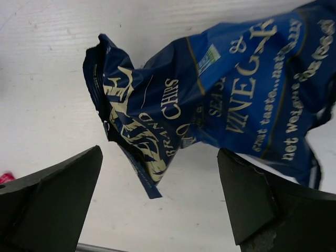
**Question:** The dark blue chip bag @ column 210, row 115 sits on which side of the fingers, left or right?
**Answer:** Right.

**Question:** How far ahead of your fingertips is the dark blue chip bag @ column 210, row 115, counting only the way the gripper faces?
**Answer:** 12 mm.

